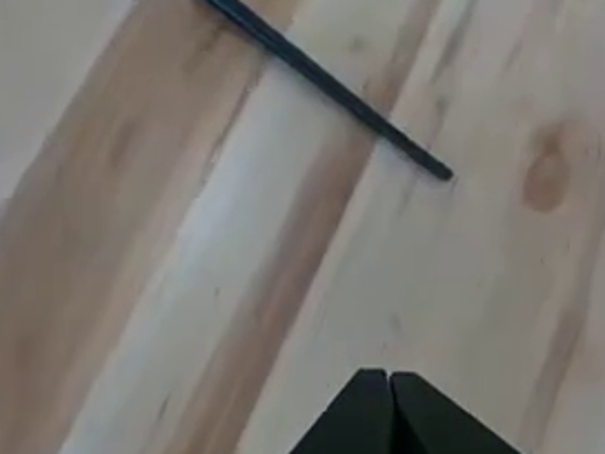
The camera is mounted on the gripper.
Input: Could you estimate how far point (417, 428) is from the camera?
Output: roughly 83 millimeters
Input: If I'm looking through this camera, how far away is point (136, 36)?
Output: roughly 225 millimeters
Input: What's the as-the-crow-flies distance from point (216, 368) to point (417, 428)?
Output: roughly 133 millimeters
